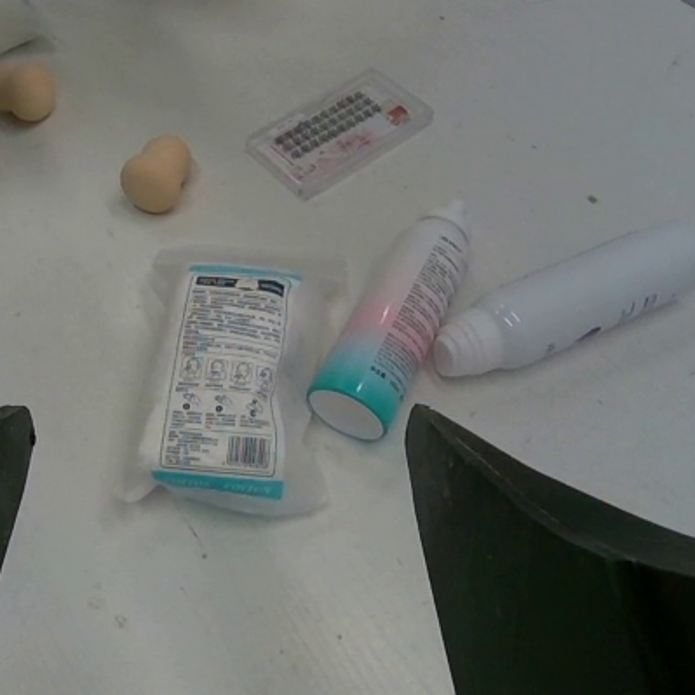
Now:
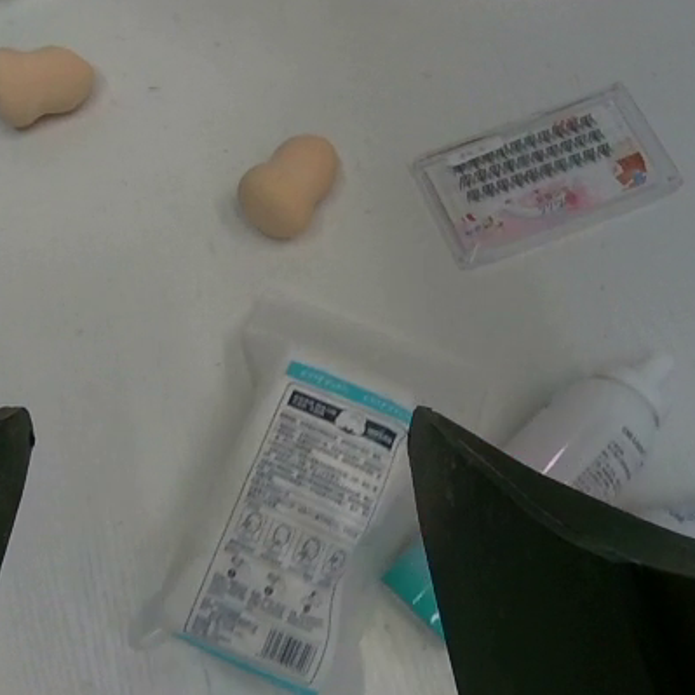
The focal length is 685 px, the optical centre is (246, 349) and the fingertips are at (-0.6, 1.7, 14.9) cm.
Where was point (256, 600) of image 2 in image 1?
[211, 418]
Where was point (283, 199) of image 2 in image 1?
[156, 173]
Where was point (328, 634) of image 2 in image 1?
[276, 430]
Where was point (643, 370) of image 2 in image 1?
[446, 210]
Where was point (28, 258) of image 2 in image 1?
out of view
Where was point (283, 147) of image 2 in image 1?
[147, 144]
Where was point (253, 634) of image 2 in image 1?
[216, 447]
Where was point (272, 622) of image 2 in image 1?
[228, 431]
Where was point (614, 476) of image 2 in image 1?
[445, 268]
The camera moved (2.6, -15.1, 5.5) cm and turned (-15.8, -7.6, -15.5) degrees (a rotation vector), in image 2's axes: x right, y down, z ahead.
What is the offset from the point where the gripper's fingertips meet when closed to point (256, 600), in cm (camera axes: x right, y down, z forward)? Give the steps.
Match in image 1: (211, 418)
Lens distortion: small
Corrected for the turn = (211, 418) rotated by (15.8, 7.6, 15.5) degrees = (310, 230)
Parallax in y = 230 - 600 = -370 px
Pixels from centre = 230 - 349 = -119 px
Depth = (focal length * move down - pixels from centre * move ahead) / parallax = (685 * (-15.1) - (-119) * 5.5) / (-370) = (-10343.5 - (-654.5)) / (-370) = -9689 / (-370) = 26.2 cm
Right of the camera = (x - centre x) * depth / focal length = (256 - 246) * 26.2 / 685 = 0.4 cm
Down from the camera = (y - centre y) * depth / focal length = (600 - 349) * 26.2 / 685 = 9.6 cm
From the fingertips = (right, down, depth) - fingertips = (0.4, 9.6, 26.2) - (-0.6, 1.7, 14.9) = (1.0, 7.9, 11.3) cm
Would closing now pinch that exact spot? no
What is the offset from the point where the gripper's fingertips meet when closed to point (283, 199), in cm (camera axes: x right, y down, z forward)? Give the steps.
Match in image 1: (156, 173)
Lens distortion: small
Corrected for the turn = (156, 173) rotated by (15.8, 7.6, 15.5) degrees = (325, -54)
Parallax in y = -54 - 199 = -253 px
Pixels from centre = -54 - 349 = -403 px
Depth = (focal length * move down - pixels from centre * move ahead) / parallax = (685 * (-15.1) - (-403) * 5.5) / (-253) = (-10343.5 - (-2216.5)) / (-253) = -8127 / (-253) = 32.1 cm
Right of the camera = (x - centre x) * depth / focal length = (283 - 246) * 32.1 / 685 = 1.7 cm
Down from the camera = (y - centre y) * depth / focal length = (199 - 349) * 32.1 / 685 = -7.0 cm
From the fingertips = (right, down, depth) - fingertips = (1.7, -7.0, 32.1) - (-0.6, 1.7, 14.9) = (2.3, -8.7, 17.2) cm
Would closing now pinch that exact spot? no
